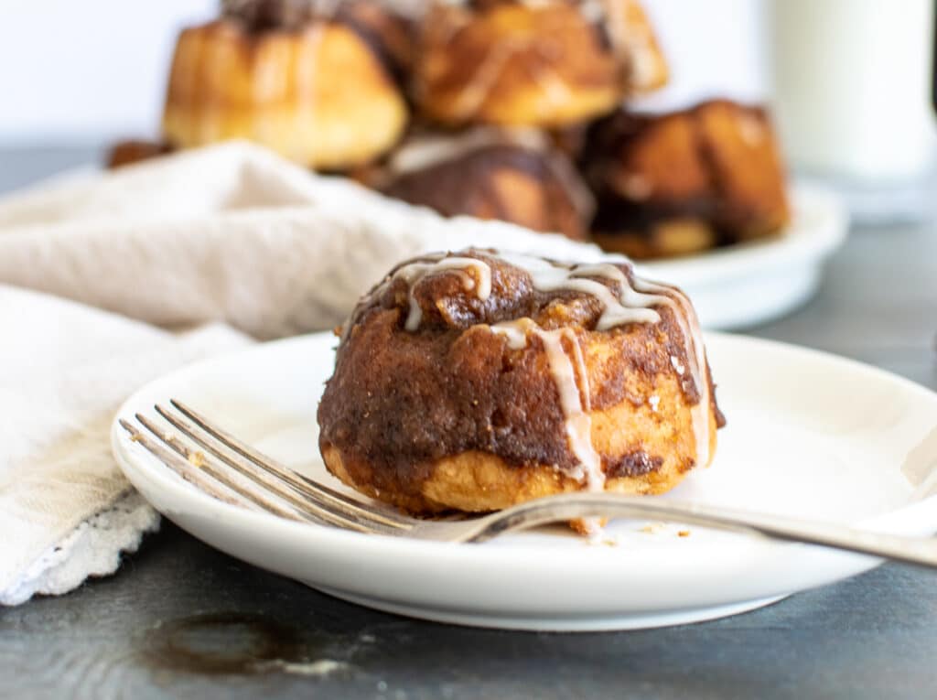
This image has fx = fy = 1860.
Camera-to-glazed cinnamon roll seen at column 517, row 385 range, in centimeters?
Looks like 34.3 cm.
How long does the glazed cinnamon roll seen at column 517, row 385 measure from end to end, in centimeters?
Estimated 7.3 cm.
